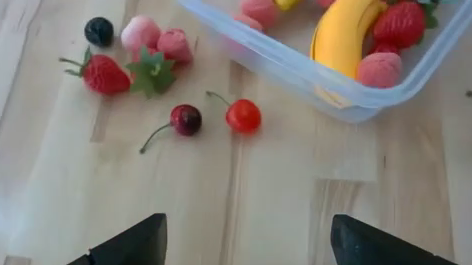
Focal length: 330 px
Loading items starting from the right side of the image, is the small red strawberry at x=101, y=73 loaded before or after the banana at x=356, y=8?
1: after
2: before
1: after

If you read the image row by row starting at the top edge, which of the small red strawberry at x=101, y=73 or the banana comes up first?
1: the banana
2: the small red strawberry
1: the banana

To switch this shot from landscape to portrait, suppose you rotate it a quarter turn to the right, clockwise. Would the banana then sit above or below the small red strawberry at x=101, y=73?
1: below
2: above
1: below

